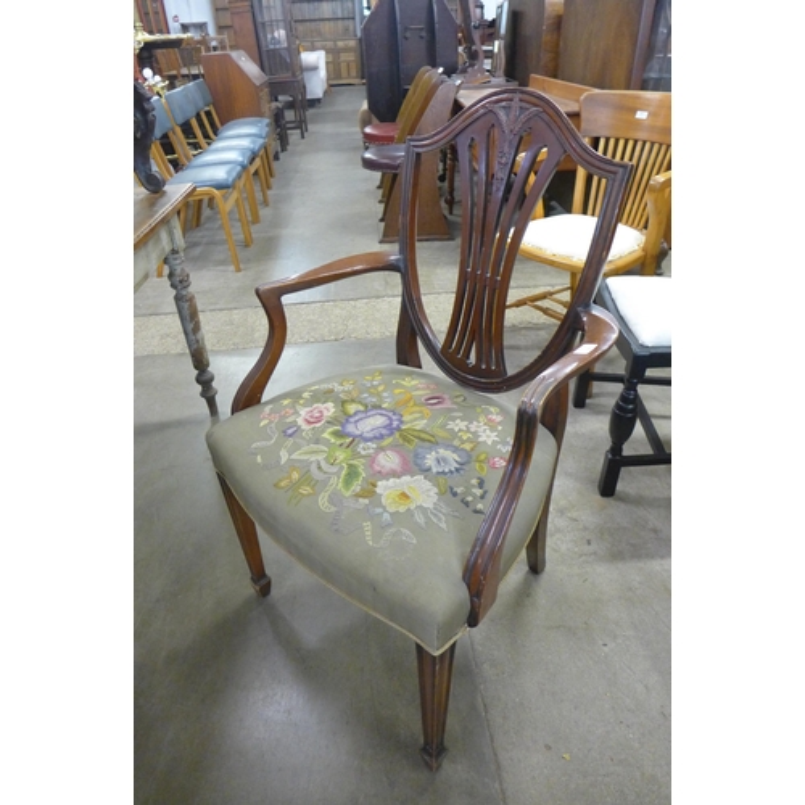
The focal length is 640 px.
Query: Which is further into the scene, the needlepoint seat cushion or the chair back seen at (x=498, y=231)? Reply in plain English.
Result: I think the chair back.
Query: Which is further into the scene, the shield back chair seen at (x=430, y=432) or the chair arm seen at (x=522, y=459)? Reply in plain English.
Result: I think the shield back chair.
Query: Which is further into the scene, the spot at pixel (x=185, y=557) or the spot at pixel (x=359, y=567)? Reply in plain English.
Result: I think the spot at pixel (x=185, y=557).
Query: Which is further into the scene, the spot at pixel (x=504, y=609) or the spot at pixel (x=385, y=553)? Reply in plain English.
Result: I think the spot at pixel (x=504, y=609).
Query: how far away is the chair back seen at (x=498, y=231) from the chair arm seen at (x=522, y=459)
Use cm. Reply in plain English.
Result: The distance is about 46.8 centimeters.
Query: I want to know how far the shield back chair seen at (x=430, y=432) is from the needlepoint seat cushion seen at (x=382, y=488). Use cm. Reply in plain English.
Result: Best guess: 13.7 centimeters.
